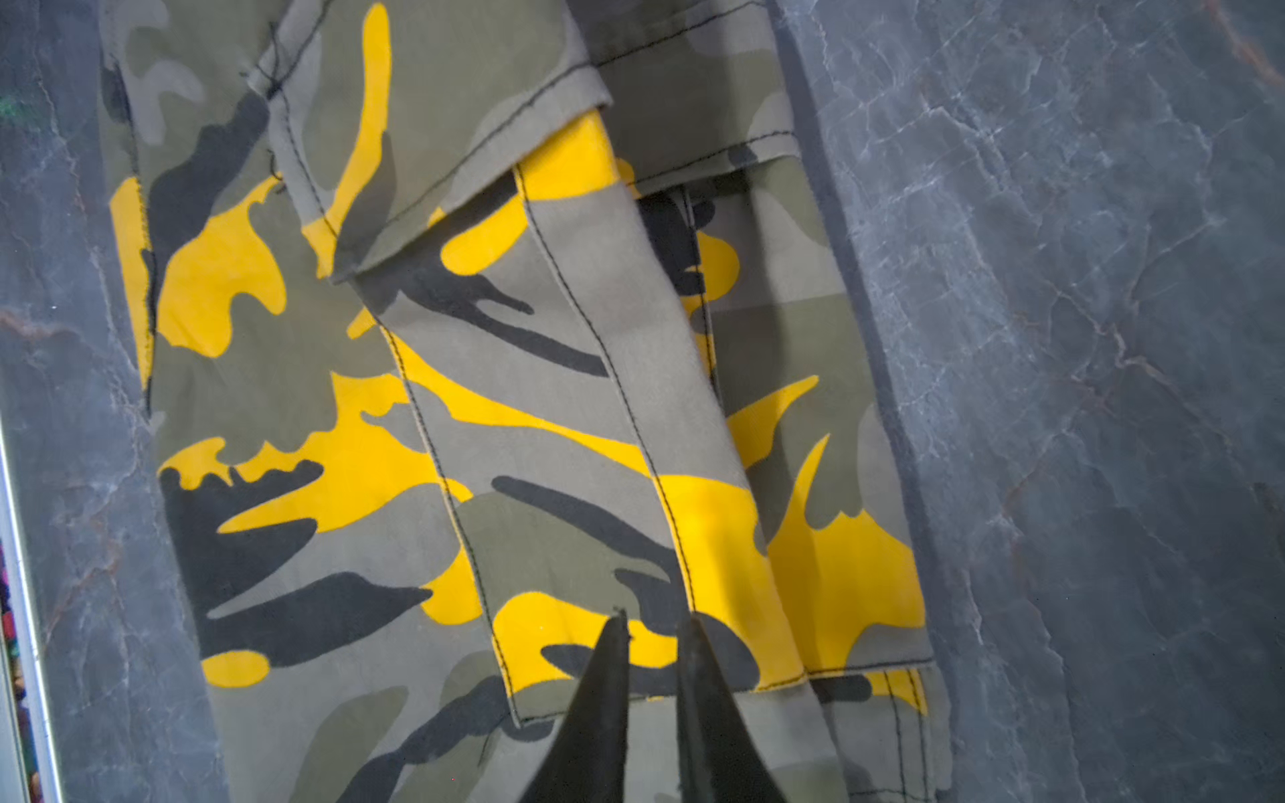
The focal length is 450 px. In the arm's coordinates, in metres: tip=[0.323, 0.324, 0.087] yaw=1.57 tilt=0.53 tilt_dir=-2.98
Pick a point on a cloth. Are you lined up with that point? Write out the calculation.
Cloth: at (506, 372)
Where the gripper would land: (657, 570)
Offset right in the image ≈ -0.047 m
Offset up in the image ≈ 0.058 m
Image right, in the arm's axes = (cos(yaw), sin(yaw)) = (cos(1.57), sin(1.57)) = (0.001, 1.000)
Image up, in the arm's axes = (-sin(yaw), cos(yaw)) = (-1.000, 0.001)
Move = offset right * image right + offset up * image up = -0.047 * (0.001, 1.000) + 0.058 * (-1.000, 0.001) = (-0.058, -0.047) m
Goal = tip + move = (0.323, 0.324) + (-0.058, -0.047) = (0.265, 0.277) m
Distance to move = sqrt((-0.058)^2 + (-0.047)^2) = 0.075 m
Lined up (within 0.02 m)? 0.075 >= 0.02, so no
